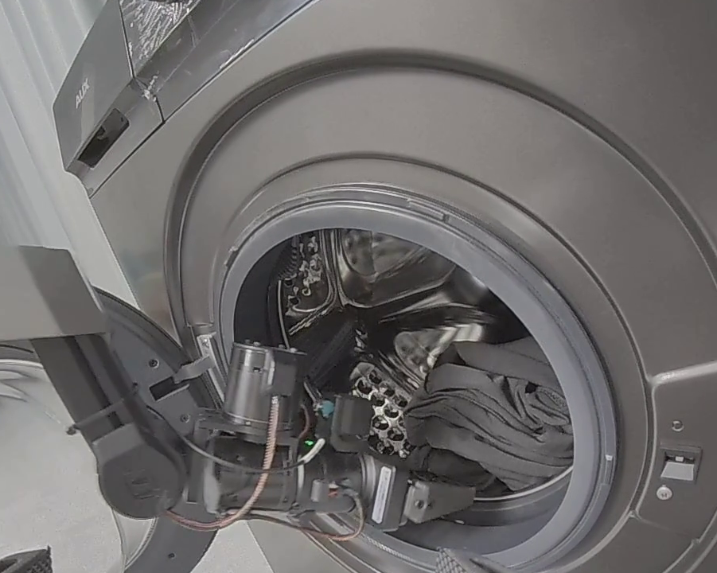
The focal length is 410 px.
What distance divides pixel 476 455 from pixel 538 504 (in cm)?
7.1

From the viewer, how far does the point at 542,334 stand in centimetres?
20.1

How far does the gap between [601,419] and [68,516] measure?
488 mm

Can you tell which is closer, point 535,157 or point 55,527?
point 535,157

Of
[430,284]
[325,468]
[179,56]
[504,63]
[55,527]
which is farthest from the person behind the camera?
[430,284]

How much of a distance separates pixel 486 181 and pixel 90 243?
1.77 m

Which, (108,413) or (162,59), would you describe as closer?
(108,413)

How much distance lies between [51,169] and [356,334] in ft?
5.33

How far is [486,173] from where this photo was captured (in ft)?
0.62

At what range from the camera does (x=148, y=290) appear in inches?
16.09

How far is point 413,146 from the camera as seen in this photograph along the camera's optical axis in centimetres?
20.2

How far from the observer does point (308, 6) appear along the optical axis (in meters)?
0.18

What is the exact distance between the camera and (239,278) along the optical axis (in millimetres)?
312

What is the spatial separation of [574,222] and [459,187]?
0.176ft

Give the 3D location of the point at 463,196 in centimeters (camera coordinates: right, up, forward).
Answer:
(5.1, 4.2, 20.2)

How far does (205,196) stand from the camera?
301mm

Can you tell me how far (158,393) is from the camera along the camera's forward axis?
1.177 feet

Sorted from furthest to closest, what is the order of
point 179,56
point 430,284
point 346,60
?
1. point 430,284
2. point 179,56
3. point 346,60

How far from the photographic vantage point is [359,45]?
186 millimetres

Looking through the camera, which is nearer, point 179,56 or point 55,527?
point 179,56

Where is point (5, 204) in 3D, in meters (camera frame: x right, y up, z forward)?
(-2.168, 0.614, 1.993)

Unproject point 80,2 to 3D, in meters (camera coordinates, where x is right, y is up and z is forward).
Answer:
(-0.750, 0.900, 0.936)

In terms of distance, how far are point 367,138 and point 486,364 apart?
0.915 ft
